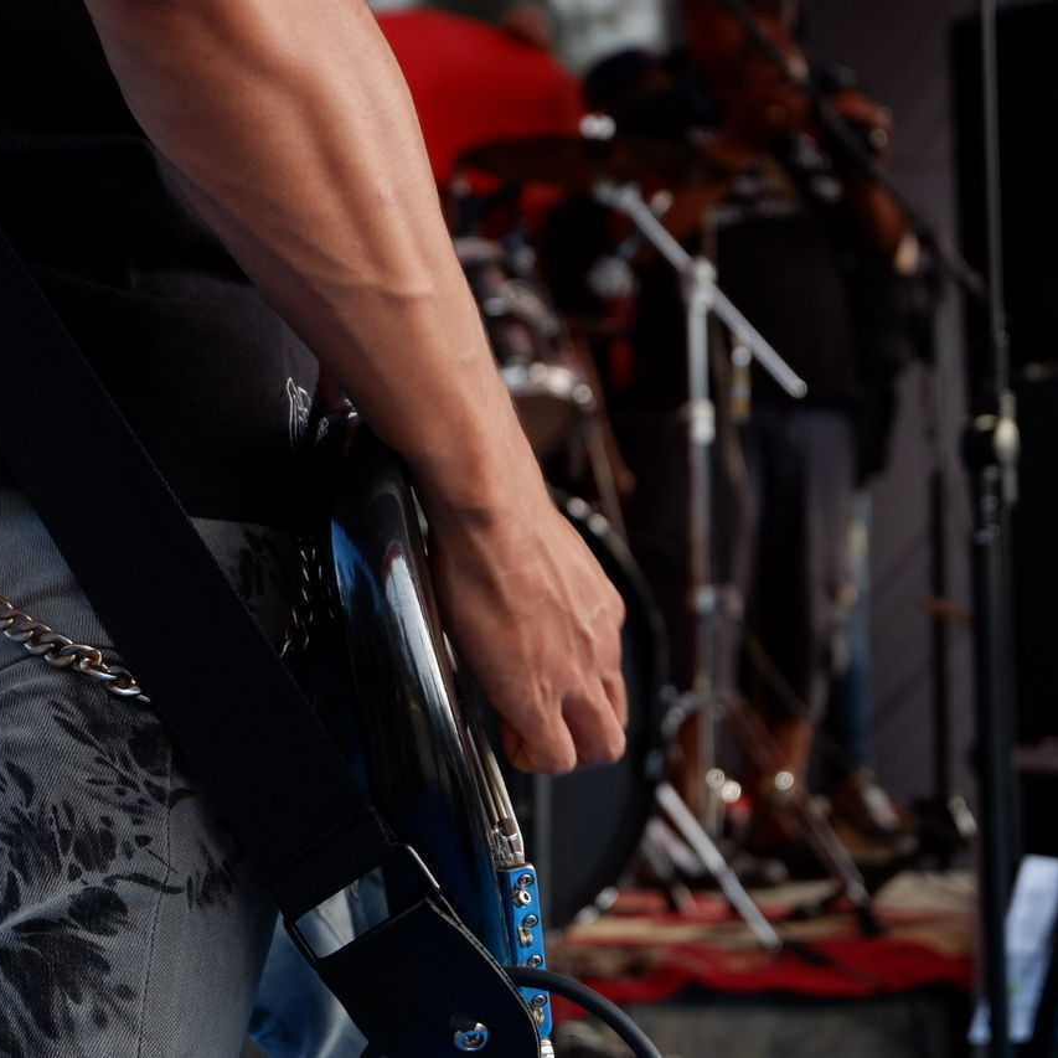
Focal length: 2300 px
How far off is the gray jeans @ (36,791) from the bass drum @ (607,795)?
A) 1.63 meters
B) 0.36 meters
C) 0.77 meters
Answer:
A) 1.63 meters
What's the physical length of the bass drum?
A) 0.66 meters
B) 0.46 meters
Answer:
B) 0.46 meters
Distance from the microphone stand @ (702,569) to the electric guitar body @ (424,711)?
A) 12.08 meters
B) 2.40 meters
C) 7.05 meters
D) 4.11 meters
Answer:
B) 2.40 meters
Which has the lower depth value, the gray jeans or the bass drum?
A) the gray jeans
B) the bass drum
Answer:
A) the gray jeans
